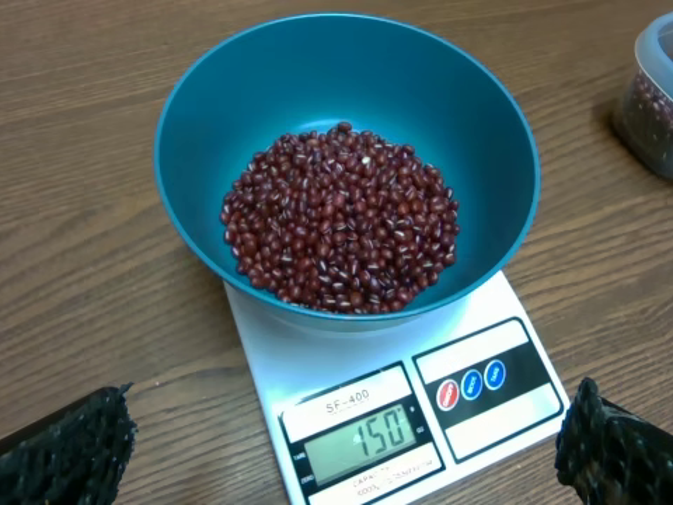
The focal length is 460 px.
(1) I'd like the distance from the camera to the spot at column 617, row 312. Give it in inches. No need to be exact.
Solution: roughly 11 in
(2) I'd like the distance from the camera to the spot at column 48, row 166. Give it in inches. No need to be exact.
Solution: roughly 12 in
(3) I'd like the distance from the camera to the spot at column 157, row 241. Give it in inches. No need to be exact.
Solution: roughly 11 in
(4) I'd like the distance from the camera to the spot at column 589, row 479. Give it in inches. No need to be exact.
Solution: roughly 3 in
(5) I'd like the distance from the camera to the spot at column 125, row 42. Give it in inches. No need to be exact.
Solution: roughly 14 in
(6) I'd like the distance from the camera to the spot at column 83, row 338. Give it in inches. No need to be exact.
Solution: roughly 10 in
